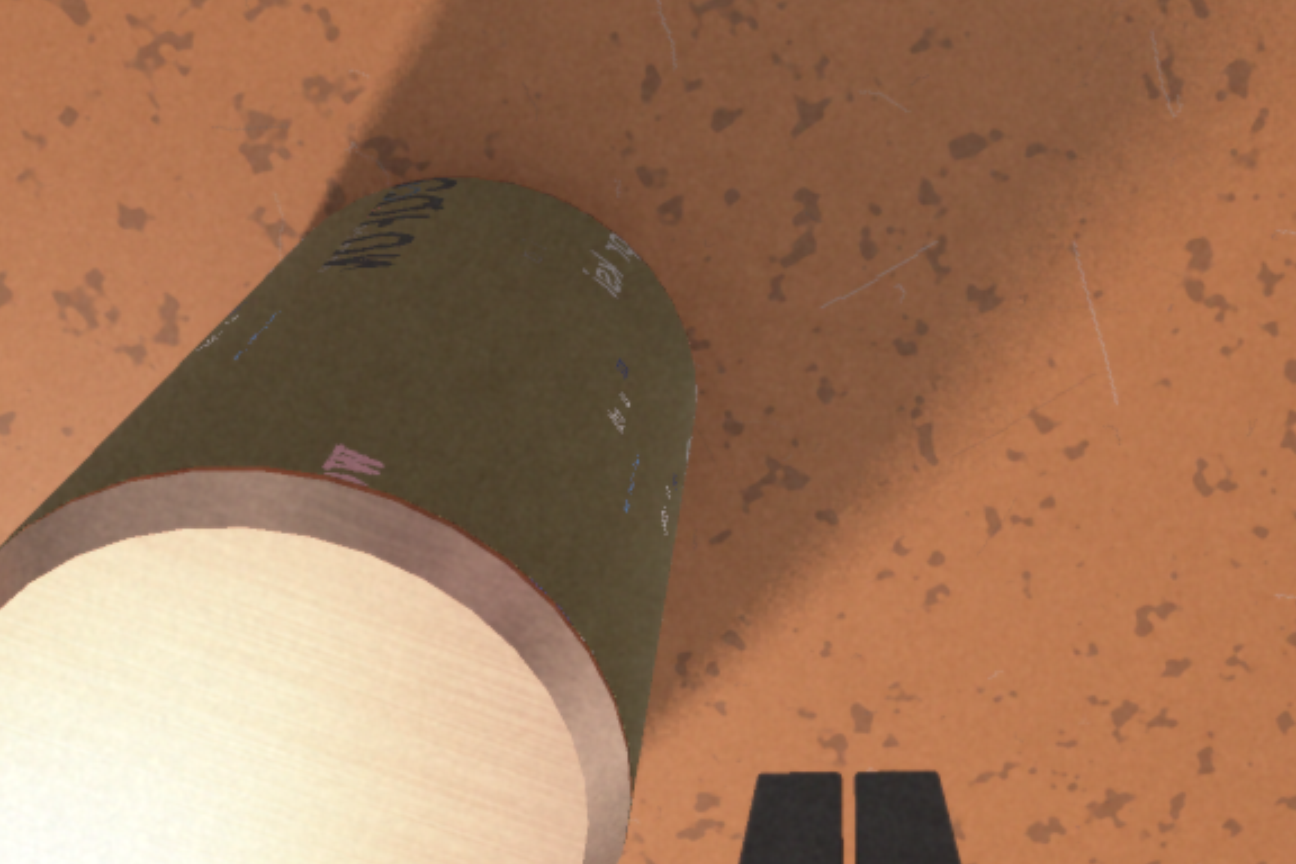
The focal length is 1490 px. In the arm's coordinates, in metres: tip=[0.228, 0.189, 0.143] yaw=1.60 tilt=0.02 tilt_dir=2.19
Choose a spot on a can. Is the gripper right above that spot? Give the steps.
Can: pixel (345, 579)
Spot straight below the gripper: (828, 296)
Offset right in the image ≈ -0.049 m
Offset up in the image ≈ 0.013 m (measured parallel to the ground, though from here the point appears below the landing spot)
Image right, in the arm's axes = (cos(yaw), sin(yaw)) = (cos(1.60), sin(1.60)) = (-0.029, 1.000)
Image up, in the arm's axes = (-sin(yaw), cos(yaw)) = (-1.000, -0.029)
Move = offset right · image right + offset up · image up = -0.049 · (-0.029, 1.000) + 0.013 · (-1.000, -0.029) = (-0.012, -0.049) m
New position = tip + move = (0.228, 0.189) + (-0.012, -0.049) = (0.216, 0.140) m
Length of the move = √((-0.012)² + (-0.049)²) = 0.050 m
Lined up (within 0.02 m)? 0.050 ≥ 0.02, so no
